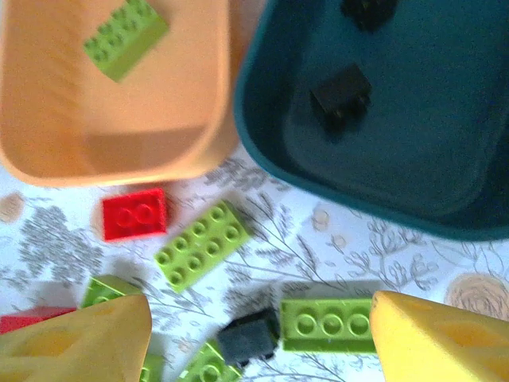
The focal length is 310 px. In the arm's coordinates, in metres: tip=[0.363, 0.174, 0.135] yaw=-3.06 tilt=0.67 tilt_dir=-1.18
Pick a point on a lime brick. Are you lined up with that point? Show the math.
Lime brick: pixel (328, 325)
Spot straight below the gripper: (300, 276)
Gap right in the picture ~ 0.017 m
Gap up in the picture ~ -0.028 m
Picture right, in the arm's axes = (cos(yaw), sin(yaw)) = (cos(-3.06), sin(-3.06)) = (-0.997, -0.082)
Picture up, in the arm's axes = (-sin(yaw), cos(yaw)) = (0.082, -0.997)
Move = gap right * picture right + gap up * picture up = 0.017 * (-0.997, -0.082) + (-0.028) * (0.082, -0.997) = (-0.019, 0.027) m
New position = tip + move = (0.363, 0.174) + (-0.019, 0.027) = (0.344, 0.201) m
Distance to move = sqrt((-0.019)**2 + 0.027**2) = 0.033 m
Lined up (within 0.02 m)? 0.033 >= 0.02, so no
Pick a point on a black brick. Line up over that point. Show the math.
Black brick: pixel (248, 337)
Spot straight below the gripper: (300, 276)
Gap right in the picture ~ -0.029 m
Gap up in the picture ~ -0.032 m
Picture right, in the arm's axes = (cos(yaw), sin(yaw)) = (cos(-3.06), sin(-3.06)) = (-0.997, -0.082)
Picture up, in the arm's axes = (-sin(yaw), cos(yaw)) = (0.082, -0.997)
Move = gap right * picture right + gap up * picture up = -0.029 * (-0.997, -0.082) + (-0.032) * (0.082, -0.997) = (0.026, 0.034) m
New position = tip + move = (0.363, 0.174) + (0.026, 0.034) = (0.389, 0.208) m
Distance to move = sqrt(0.026**2 + 0.034**2) = 0.043 m
Lined up before the move (within 0.02 m)? 0.043 >= 0.02, so no
